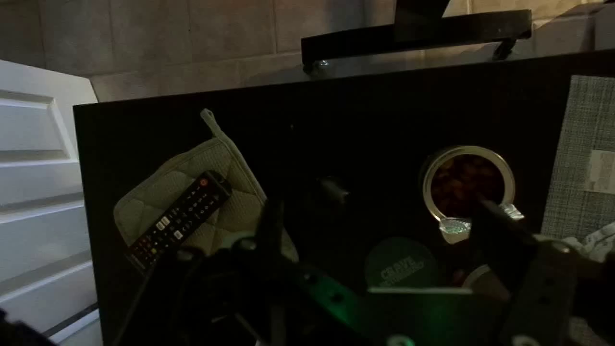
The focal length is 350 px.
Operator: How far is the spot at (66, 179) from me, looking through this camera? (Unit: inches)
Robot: 41.8 inches
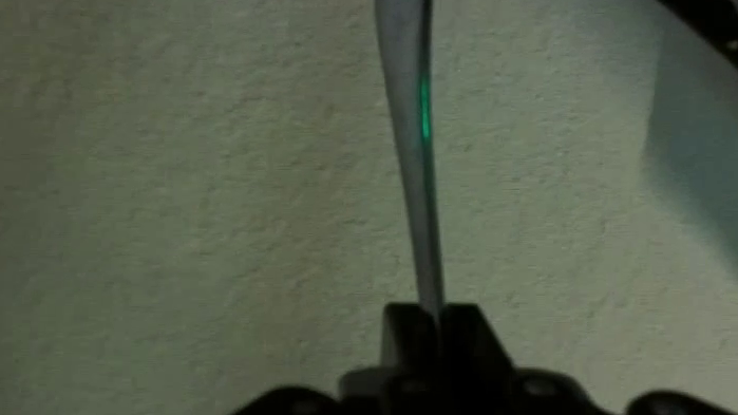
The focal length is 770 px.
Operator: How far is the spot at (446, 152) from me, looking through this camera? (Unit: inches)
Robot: 16.4 inches
